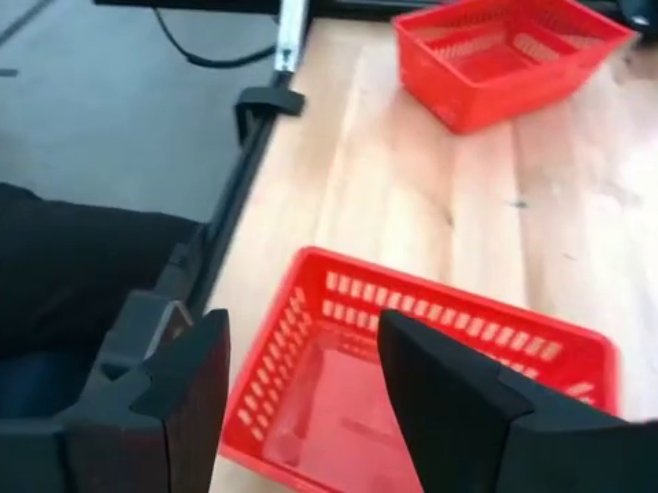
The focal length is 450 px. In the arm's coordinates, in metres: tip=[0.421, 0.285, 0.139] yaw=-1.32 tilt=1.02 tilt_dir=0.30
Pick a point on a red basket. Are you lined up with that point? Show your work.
Red basket: pixel (351, 390)
Where the gripper would land if lowered vertically: (310, 463)
Gap right in the picture: about 0.025 m
Gap up in the picture: about 0.037 m
Picture right, in the arm's axes = (cos(yaw), sin(yaw)) = (cos(-1.32), sin(-1.32)) = (0.248, -0.969)
Picture up, in the arm's axes = (-sin(yaw), cos(yaw)) = (0.969, 0.248)
Move = gap right * picture right + gap up * picture up = 0.025 * (0.248, -0.969) + 0.037 * (0.969, 0.248) = (0.042, -0.015) m
Target = tip + move = (0.421, 0.285) + (0.042, -0.015) = (0.463, 0.270) m
Length of the move = sqrt(0.042^2 + (-0.015)^2) = 0.045 m
Lined up (within 0.02 m)? 0.045 >= 0.02, so no
